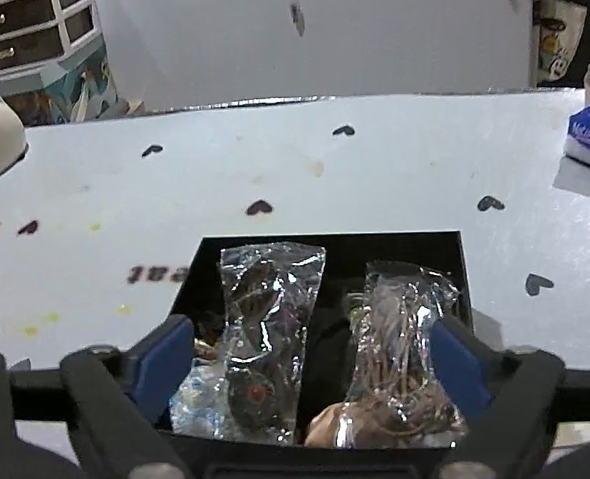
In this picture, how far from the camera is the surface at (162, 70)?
The camera is 138 cm from the surface at (162, 70).

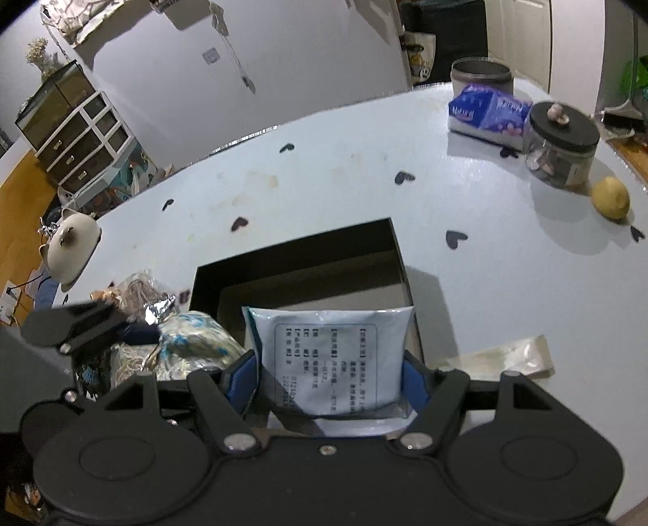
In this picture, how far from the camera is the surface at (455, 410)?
The camera is 7 cm from the surface at (455, 410).

